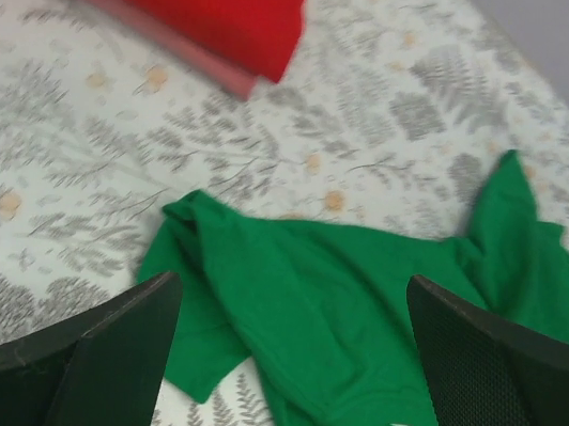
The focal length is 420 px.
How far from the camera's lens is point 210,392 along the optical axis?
282 mm

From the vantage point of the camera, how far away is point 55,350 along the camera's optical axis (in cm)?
7.9

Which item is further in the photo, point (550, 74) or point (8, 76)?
point (550, 74)

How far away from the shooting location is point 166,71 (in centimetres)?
31.3

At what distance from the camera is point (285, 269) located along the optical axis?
1.019 ft

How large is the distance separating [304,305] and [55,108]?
217 millimetres

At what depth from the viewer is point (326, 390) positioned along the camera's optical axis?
0.318m

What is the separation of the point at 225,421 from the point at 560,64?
61.1 centimetres

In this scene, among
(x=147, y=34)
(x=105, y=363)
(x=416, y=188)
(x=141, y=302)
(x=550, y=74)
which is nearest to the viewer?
(x=105, y=363)

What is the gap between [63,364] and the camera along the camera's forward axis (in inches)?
3.04

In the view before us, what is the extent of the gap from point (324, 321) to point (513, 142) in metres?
0.344

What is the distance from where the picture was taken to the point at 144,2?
272 millimetres

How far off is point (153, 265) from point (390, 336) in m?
0.210

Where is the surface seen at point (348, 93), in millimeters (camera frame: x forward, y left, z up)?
(390, -59, 110)

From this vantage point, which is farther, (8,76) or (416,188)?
(416,188)

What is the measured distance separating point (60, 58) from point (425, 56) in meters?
0.347

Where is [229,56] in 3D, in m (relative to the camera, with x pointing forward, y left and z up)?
(0.302, 0.039, 0.111)

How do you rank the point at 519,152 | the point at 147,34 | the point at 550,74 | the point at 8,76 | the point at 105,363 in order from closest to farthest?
1. the point at 105,363
2. the point at 8,76
3. the point at 147,34
4. the point at 519,152
5. the point at 550,74

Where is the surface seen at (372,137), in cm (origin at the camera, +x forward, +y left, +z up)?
(39.5, -8.3, 7.1)

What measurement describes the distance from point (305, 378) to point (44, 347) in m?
0.257

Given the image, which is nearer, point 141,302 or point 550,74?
point 141,302

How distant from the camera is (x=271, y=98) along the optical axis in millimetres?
351

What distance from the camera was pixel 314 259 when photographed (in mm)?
334
